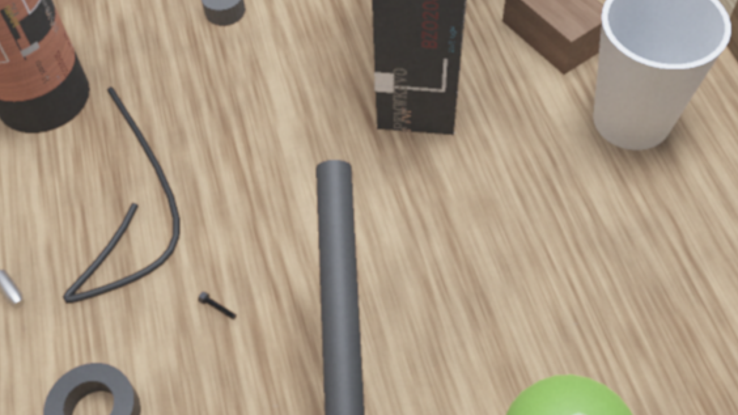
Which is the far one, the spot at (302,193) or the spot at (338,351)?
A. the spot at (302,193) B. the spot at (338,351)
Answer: A. the spot at (302,193)
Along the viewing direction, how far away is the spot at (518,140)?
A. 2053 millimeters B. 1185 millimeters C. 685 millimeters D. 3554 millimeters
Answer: C. 685 millimeters
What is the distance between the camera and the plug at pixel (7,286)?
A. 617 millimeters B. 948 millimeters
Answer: A. 617 millimeters
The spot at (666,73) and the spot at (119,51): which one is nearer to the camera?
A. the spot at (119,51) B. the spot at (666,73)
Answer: B. the spot at (666,73)
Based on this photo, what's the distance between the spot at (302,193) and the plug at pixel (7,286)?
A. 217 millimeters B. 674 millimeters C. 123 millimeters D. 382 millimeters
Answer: A. 217 millimeters
